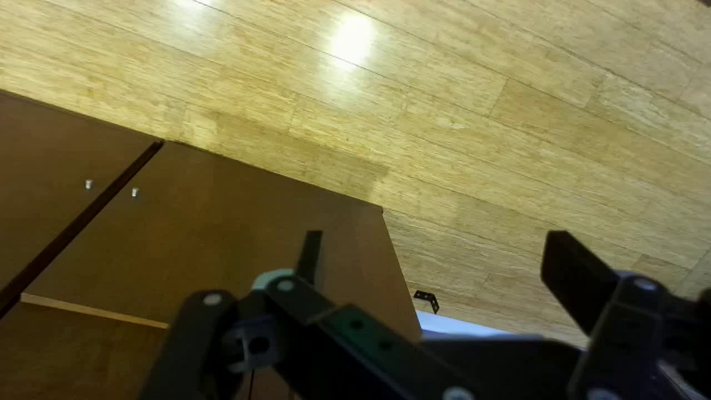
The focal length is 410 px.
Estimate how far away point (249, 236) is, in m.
0.965
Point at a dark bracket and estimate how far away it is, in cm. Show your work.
Location: (432, 299)
Opposite edges: (417, 290), (439, 307)
Apparent size = sqrt((439 - 417)**2 + (307 - 290)**2) = 28 px
Actual size ~ 12.4 cm
Distance = focal length * actual size / apparent size = 410 * 12.4 / 28 = 181.6 cm
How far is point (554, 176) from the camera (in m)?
1.511
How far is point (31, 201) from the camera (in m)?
0.790
